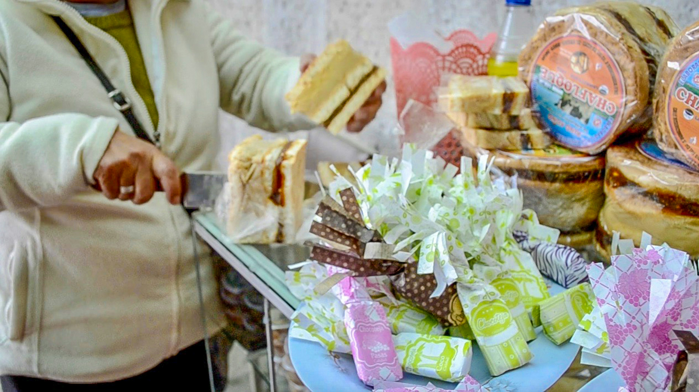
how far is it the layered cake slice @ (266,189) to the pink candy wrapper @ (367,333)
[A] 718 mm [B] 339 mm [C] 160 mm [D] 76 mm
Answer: B
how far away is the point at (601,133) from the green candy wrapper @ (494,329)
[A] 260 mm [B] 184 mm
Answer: A
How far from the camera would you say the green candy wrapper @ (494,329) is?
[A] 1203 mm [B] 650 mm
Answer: B
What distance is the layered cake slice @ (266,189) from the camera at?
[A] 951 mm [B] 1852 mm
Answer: A
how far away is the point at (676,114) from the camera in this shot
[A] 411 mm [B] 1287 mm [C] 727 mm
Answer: C
